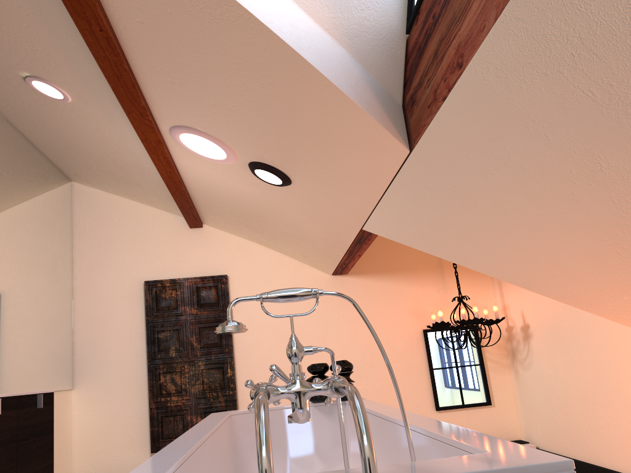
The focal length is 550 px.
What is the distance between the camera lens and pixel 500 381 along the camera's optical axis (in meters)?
4.39

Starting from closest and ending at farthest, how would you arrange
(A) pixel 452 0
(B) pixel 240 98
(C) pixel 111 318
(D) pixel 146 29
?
(A) pixel 452 0, (D) pixel 146 29, (B) pixel 240 98, (C) pixel 111 318

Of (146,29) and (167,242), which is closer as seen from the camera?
(146,29)

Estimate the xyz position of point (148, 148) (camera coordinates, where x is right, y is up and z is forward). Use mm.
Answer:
(-877, 577, 2873)

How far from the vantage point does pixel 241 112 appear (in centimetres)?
224

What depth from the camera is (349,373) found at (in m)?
2.87

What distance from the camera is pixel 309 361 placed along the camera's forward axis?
4.30 metres

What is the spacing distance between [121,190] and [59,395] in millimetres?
1588

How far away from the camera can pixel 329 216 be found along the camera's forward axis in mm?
3039

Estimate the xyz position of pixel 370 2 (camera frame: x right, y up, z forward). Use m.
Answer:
(0.18, 0.85, 1.81)

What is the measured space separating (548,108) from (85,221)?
3947 mm

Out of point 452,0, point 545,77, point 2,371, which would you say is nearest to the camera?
point 545,77

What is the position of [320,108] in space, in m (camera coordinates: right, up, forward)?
(0.02, 0.54, 1.94)

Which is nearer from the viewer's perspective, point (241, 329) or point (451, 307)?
point (241, 329)

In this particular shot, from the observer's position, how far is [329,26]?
180 centimetres

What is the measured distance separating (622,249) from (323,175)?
136 centimetres

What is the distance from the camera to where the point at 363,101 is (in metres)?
1.84

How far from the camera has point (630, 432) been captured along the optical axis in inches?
118

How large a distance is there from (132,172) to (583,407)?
3299mm

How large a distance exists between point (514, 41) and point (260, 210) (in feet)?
7.93

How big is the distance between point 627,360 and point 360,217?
1.65 m

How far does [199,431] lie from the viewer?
1960 millimetres

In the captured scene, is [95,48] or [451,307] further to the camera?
[451,307]
